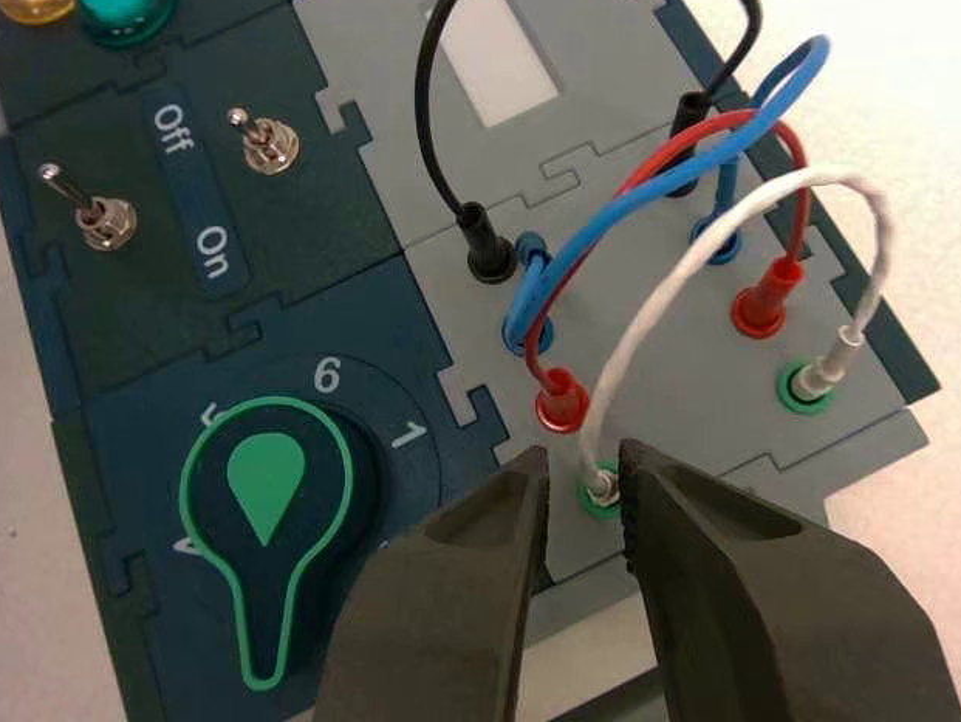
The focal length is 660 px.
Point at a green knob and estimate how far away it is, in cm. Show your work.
Position in the image: (266, 491)
Edge pixels: (210, 563), (349, 509)
Size in the image = sqrt((349 - 210)^2 + (563 - 509)^2) = 149 px
Real size: about 3.4 cm
Distance = focal length * real size / size in the image = 660 * 3.4 / 149 = 15.1 cm
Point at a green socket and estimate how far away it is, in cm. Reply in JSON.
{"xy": [807, 388], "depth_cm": 15.8}
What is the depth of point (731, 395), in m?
0.167
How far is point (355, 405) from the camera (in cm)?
17.5
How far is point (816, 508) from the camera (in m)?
0.159
